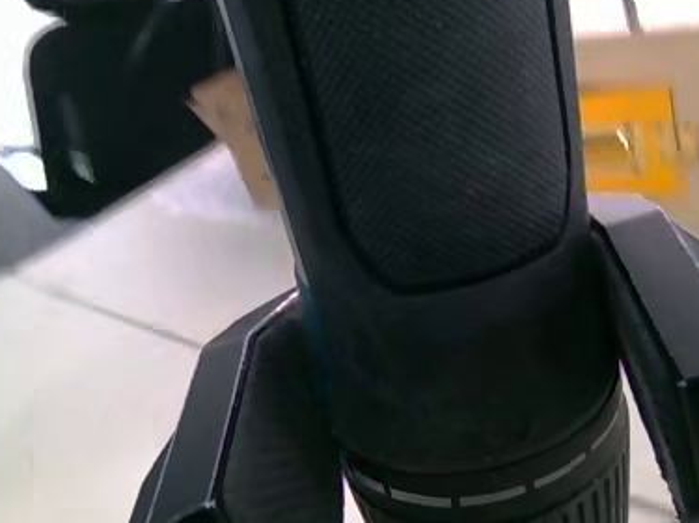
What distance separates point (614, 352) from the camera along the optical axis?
0.078 meters

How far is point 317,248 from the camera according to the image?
0.236ft

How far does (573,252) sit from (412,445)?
0.026 metres

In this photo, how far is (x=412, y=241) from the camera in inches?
2.73

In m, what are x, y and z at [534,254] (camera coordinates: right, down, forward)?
(0.018, -0.001, 0.071)

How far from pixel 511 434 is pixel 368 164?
0.106 feet

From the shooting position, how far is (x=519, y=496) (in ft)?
0.260

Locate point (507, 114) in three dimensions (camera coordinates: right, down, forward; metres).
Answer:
(0.014, -0.013, 0.065)

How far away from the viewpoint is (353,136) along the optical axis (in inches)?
2.57

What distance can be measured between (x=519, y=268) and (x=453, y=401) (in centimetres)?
1.5

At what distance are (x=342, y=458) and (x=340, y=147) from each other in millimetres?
40

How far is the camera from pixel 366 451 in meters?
0.082

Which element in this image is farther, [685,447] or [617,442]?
[617,442]

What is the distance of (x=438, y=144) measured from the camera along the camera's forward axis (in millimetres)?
66

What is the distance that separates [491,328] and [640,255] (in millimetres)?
17

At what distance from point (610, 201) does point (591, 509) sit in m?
0.035

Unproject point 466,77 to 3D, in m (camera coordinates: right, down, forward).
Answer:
(0.010, -0.016, 0.063)

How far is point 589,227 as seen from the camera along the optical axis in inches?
3.01

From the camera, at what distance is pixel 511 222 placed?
0.069m
